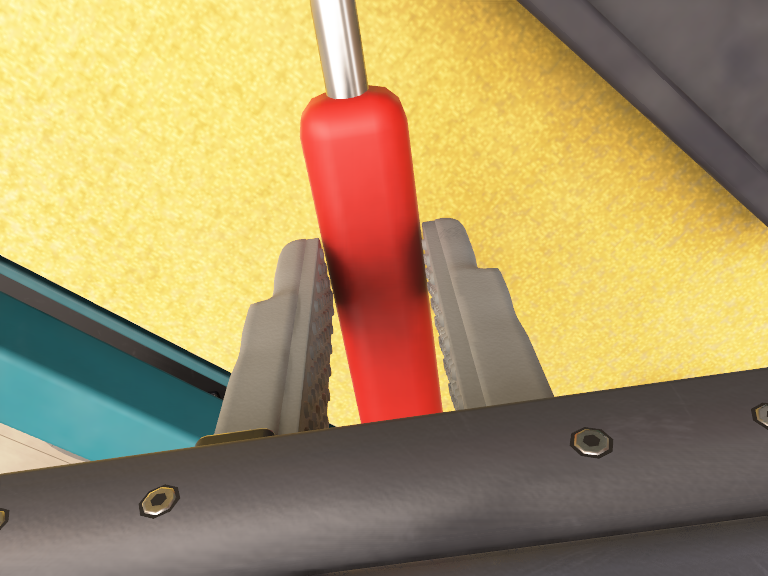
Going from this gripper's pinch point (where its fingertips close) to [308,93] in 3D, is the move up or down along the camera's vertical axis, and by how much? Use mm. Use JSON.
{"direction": "up", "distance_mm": 72}

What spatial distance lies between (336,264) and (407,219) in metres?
0.022

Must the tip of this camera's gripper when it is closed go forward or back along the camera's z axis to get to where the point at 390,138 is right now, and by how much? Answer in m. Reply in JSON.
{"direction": "back", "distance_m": 0.023}

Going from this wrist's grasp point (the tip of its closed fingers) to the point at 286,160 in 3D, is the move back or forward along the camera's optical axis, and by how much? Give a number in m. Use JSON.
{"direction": "forward", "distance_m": 0.100}

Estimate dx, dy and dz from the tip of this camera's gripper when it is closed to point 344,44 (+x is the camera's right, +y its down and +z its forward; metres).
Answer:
(-0.007, -0.047, -0.029)

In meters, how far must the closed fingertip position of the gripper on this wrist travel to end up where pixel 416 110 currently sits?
0.115

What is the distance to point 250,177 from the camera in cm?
26.7

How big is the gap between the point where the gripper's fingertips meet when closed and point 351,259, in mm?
11

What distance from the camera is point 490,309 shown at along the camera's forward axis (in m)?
0.118

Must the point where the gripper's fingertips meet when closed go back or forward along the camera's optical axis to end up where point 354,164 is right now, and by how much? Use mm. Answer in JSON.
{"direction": "back", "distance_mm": 21}

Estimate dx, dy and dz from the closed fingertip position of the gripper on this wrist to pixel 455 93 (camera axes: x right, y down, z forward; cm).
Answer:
(3.2, -7.3, 8.9)

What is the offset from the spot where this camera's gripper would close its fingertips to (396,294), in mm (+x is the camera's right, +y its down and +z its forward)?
(5, 9, -3)

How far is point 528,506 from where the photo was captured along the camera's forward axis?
6.4 cm

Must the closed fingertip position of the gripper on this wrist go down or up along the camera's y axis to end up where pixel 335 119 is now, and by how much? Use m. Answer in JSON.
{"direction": "up", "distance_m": 0.031}

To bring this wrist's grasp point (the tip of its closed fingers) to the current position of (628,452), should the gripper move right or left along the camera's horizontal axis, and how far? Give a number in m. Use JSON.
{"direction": "right", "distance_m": 0.029}

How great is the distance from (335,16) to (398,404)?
0.105m

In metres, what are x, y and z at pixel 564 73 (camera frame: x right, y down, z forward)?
(0.074, -0.088, 0.251)

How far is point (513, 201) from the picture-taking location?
0.914 feet

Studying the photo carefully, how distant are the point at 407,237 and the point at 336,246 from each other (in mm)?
18

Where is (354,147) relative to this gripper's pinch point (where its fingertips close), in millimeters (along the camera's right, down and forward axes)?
(-5, -25, -23)
